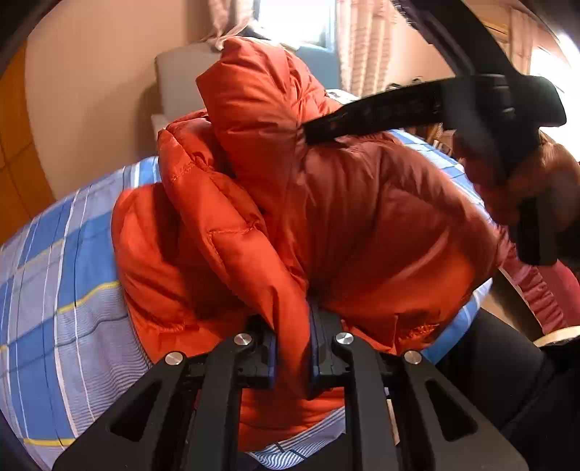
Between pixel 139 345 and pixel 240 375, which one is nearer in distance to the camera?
pixel 240 375

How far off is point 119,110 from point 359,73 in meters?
1.575

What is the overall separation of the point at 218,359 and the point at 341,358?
45 millimetres

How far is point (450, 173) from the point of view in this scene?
20.80 inches

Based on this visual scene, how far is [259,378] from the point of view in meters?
0.067

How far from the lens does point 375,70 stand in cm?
125.0

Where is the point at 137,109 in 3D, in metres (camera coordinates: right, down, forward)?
(-0.852, -0.742, 0.886)

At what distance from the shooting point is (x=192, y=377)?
62 mm

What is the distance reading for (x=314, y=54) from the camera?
3.201 ft

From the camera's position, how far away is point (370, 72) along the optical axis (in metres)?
1.258

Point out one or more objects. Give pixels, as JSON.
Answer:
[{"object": "red quilt", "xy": [544, 297]}, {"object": "blue plaid sheet", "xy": [54, 272]}]

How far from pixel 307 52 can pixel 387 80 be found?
0.849 m

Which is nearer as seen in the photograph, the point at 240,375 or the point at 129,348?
the point at 240,375

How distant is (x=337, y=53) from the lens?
106.2cm

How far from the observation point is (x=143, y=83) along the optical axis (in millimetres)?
805

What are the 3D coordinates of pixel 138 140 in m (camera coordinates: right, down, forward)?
(-0.886, -0.595, 1.001)

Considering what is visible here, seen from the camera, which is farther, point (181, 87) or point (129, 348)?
point (181, 87)

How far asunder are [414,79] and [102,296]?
113.02 inches
